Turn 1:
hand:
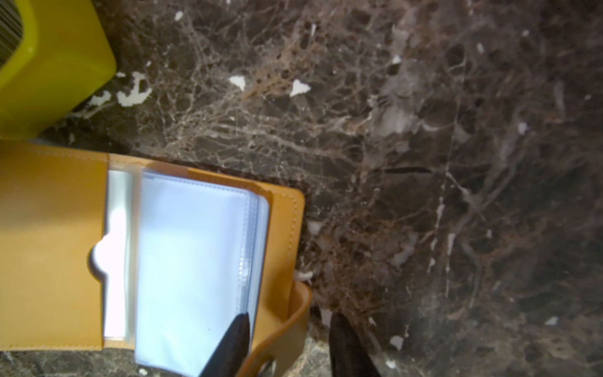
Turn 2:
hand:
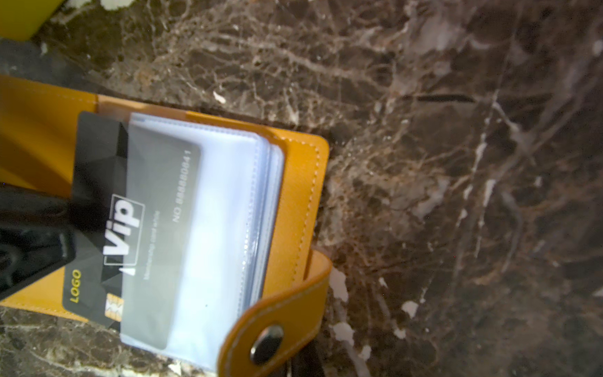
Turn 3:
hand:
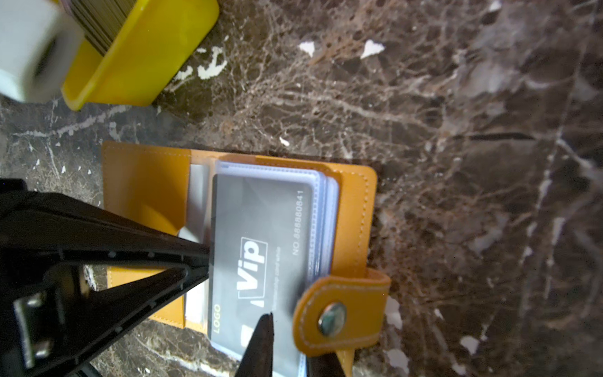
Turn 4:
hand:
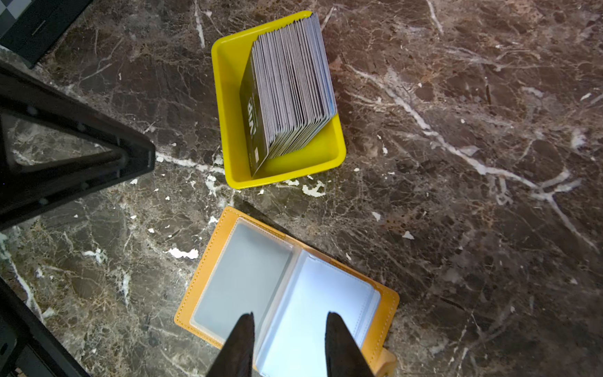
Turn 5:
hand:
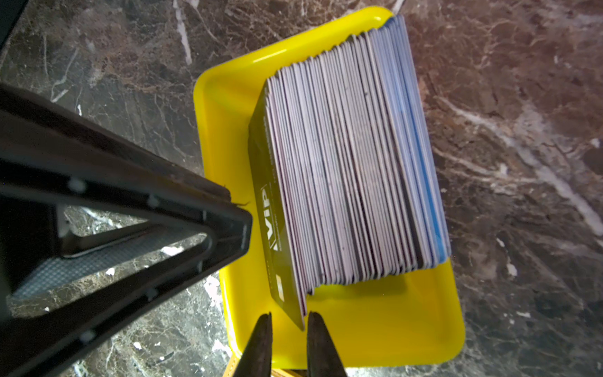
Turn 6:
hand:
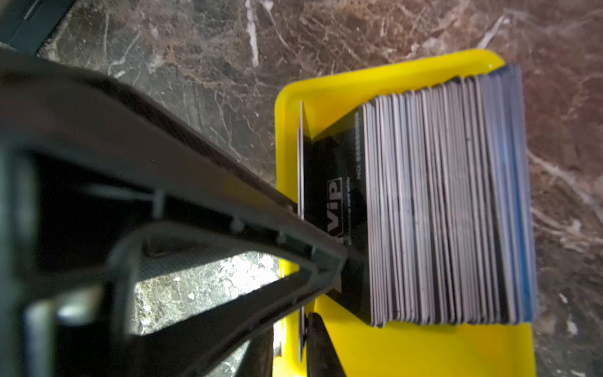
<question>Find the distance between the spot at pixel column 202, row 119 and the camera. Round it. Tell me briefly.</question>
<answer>Somewhere near 17 cm.</answer>
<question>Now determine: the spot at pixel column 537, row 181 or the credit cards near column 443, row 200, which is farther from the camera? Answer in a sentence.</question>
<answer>It's the spot at pixel column 537, row 181.</answer>
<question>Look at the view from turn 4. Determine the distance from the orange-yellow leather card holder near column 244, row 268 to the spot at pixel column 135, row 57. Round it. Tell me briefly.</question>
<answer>Looks like 27 cm.</answer>
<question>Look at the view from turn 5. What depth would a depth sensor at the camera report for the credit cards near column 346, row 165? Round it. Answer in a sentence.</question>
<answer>I'd say 9 cm.</answer>
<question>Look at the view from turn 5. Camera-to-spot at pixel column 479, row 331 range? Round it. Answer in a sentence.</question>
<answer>Its depth is about 12 cm.</answer>
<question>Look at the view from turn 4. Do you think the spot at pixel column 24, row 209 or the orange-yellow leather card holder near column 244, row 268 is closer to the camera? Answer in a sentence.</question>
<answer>The spot at pixel column 24, row 209 is the nearer one.</answer>
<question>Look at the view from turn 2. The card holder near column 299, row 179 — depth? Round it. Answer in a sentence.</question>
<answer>Its depth is about 8 cm.</answer>
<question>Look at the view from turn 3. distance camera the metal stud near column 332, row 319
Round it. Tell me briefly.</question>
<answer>Somewhere near 8 cm.</answer>
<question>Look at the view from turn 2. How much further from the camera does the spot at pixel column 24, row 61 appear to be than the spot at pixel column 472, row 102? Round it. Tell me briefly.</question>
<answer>About 3 cm.</answer>
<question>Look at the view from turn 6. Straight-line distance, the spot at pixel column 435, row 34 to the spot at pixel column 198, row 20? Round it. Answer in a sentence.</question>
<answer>It's about 17 cm.</answer>
